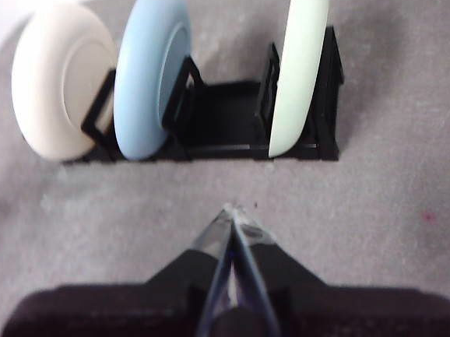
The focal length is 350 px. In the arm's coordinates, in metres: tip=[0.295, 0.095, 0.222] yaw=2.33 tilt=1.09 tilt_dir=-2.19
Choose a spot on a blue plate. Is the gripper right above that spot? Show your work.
Blue plate: at (155, 47)
Spot straight below the gripper: (319, 335)
Offset right in the image ≈ -0.088 m
Offset up in the image ≈ 0.206 m
Image right, in the arm's axes = (cos(yaw), sin(yaw)) = (cos(2.33), sin(2.33)) = (-0.688, 0.725)
Image up, in the arm's axes = (-sin(yaw), cos(yaw)) = (-0.725, -0.688)
Move = offset right × image right + offset up × image up = -0.088 × (-0.688, 0.725) + 0.206 × (-0.725, -0.688) = (-0.089, -0.206) m
Goal = tip + move = (0.295, 0.095) + (-0.089, -0.206) = (0.206, -0.111) m
Length of the move = √((-0.089)² + (-0.206)²) = 0.224 m
Lined up (within 0.02 m)? 0.224 ≥ 0.02, so no
